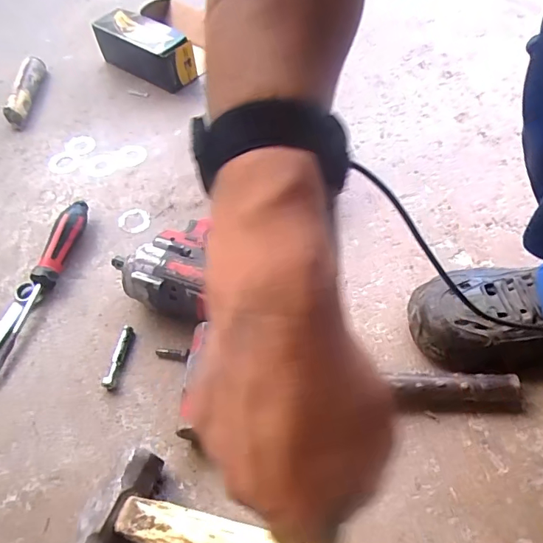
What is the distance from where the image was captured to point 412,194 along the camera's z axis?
606 mm

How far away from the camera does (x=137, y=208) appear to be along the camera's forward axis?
603 mm

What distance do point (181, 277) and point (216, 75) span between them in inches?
11.66

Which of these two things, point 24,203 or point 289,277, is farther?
point 24,203

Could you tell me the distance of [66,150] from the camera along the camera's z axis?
2.187 feet

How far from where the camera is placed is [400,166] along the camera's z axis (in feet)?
2.084

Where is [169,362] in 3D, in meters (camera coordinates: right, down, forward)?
(-0.107, 0.095, 0.484)

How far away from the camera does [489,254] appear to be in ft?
1.799

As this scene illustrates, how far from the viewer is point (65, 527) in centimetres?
40.3

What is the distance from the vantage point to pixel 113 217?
0.596 meters

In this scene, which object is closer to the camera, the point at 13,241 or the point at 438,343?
the point at 438,343

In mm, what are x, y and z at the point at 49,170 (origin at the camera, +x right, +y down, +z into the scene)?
(-314, -144, 648)

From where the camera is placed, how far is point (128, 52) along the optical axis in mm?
746

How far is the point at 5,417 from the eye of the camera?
45.7 centimetres

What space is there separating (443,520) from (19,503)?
0.372 meters

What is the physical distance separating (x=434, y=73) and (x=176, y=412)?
67.5 centimetres

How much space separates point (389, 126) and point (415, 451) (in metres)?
0.473

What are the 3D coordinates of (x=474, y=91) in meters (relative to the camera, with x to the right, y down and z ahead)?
(0.337, -0.299, 0.735)

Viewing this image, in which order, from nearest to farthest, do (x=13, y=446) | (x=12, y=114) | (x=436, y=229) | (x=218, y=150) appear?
(x=218, y=150)
(x=13, y=446)
(x=436, y=229)
(x=12, y=114)

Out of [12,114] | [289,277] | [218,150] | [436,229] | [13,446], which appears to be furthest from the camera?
[12,114]

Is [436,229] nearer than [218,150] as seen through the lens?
No

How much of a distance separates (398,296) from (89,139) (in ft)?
1.629

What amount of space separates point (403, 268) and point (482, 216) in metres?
0.141
